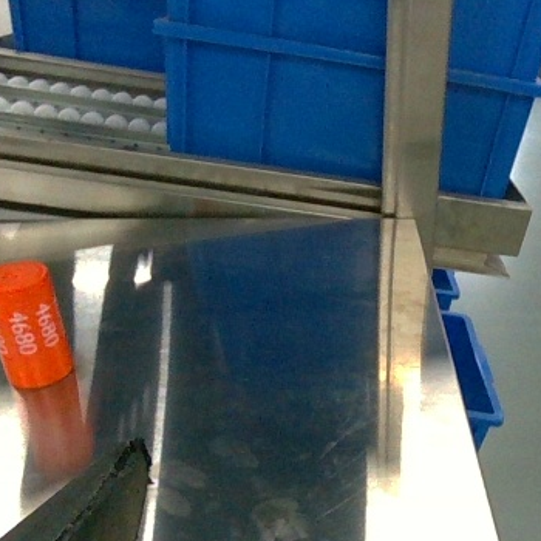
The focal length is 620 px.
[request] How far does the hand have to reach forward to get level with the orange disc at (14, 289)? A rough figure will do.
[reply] Approx. 29 cm.
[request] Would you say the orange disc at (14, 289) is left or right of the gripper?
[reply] Left.
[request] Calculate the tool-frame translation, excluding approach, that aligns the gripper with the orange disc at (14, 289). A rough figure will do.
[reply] 23 cm left, 12 cm down.
